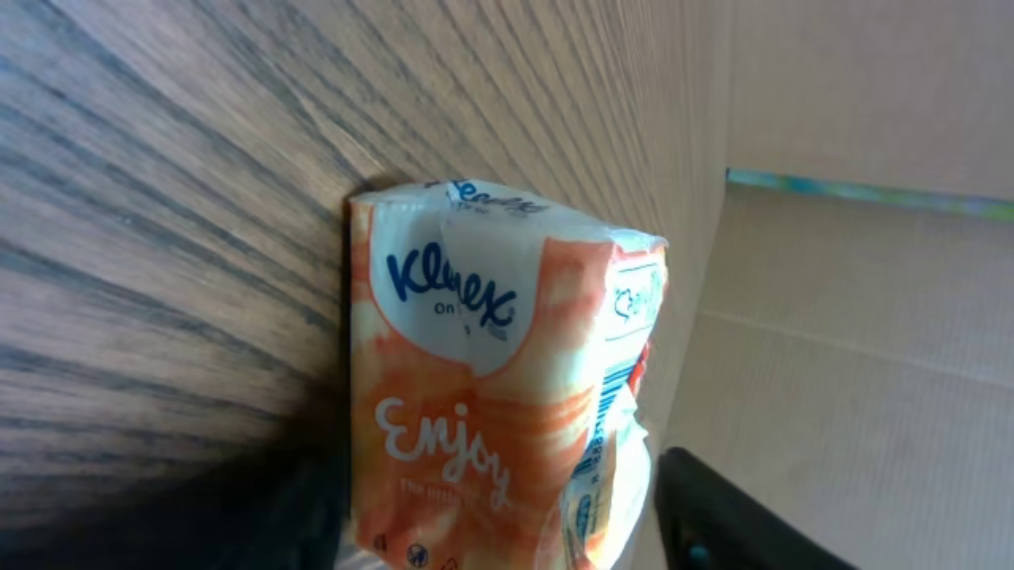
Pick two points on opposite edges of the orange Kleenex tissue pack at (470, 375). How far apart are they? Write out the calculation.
Actual size ≈ 5.1 cm
Edges: (352, 375), (639, 375)
Apparent size = 639 - 352 = 287 px
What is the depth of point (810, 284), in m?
0.680
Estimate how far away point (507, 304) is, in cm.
7.6
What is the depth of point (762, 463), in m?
0.639
